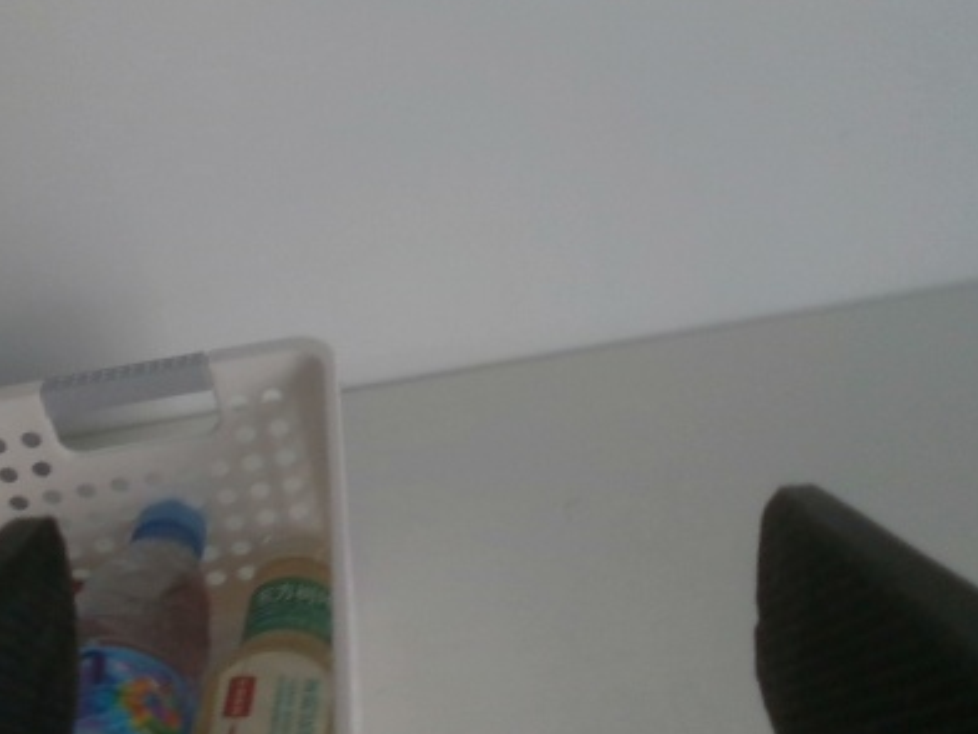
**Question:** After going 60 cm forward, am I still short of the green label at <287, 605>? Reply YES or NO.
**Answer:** NO

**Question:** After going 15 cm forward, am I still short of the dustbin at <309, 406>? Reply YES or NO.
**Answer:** YES

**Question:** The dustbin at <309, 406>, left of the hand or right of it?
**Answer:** left

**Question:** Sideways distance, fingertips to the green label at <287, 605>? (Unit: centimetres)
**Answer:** Roughly 4.5 cm left.

